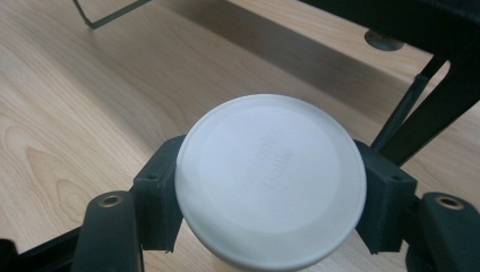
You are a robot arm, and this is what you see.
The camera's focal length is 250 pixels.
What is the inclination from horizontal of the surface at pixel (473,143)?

0°.

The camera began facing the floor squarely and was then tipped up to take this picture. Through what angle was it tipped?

33°.

